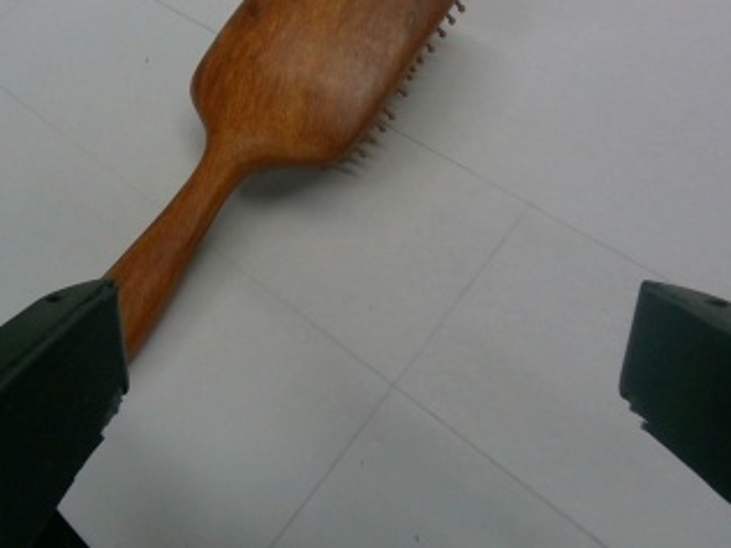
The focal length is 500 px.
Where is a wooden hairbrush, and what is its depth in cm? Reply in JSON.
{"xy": [306, 63], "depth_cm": 19.0}
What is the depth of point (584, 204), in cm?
20.2
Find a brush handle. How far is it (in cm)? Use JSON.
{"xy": [146, 271], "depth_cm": 18.9}
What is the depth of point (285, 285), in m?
0.203
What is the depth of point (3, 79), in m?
0.269
